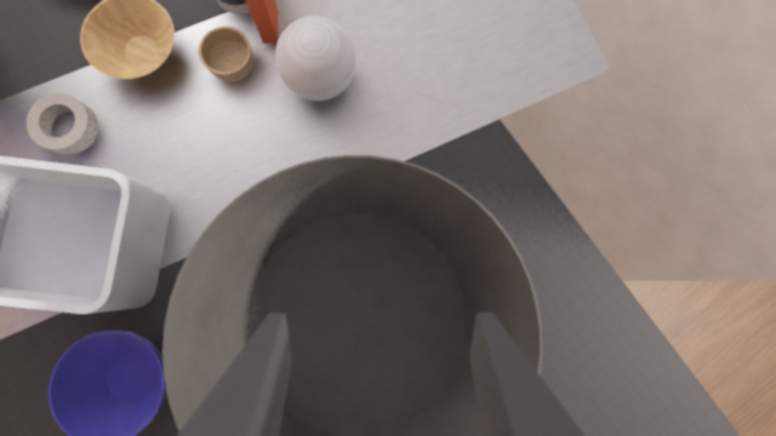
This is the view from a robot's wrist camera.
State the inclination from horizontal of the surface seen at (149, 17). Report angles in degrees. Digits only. 46
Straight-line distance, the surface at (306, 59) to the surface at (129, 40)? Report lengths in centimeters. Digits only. 19.9
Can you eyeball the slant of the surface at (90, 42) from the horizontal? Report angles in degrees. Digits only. 47
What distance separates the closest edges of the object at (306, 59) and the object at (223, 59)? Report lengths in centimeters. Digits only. 3.0
